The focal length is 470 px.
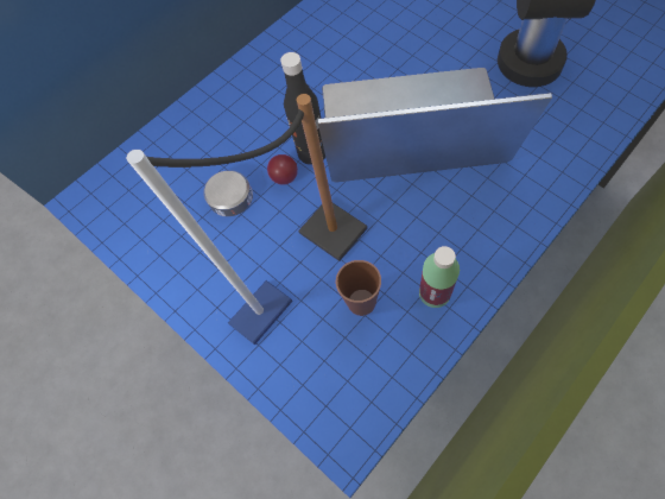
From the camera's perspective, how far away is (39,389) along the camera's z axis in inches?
62.53

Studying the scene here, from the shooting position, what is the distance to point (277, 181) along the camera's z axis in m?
0.91

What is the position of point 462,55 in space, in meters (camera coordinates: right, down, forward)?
(0.287, -0.424, 1.040)

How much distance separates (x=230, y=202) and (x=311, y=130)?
323 mm

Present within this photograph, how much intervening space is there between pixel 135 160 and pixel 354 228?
0.48 m

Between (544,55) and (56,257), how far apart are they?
1.69 m

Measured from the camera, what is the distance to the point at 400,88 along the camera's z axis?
1001mm

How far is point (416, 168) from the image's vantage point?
89.8cm

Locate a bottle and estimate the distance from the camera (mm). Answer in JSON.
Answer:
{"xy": [438, 277], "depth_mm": 696}

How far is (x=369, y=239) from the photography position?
87.1cm

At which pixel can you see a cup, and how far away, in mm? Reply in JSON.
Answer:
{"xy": [359, 286], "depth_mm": 817}

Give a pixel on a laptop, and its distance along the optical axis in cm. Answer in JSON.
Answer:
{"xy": [422, 127], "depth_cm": 75.0}

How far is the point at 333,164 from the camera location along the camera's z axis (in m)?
0.85

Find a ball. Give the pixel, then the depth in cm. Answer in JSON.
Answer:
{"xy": [282, 169], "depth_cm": 89.4}

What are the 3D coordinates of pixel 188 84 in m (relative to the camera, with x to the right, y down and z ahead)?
(-0.346, -0.398, 1.221)

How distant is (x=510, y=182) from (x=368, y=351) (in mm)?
425

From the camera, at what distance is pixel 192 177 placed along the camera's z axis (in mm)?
970

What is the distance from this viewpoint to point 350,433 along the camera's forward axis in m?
0.73
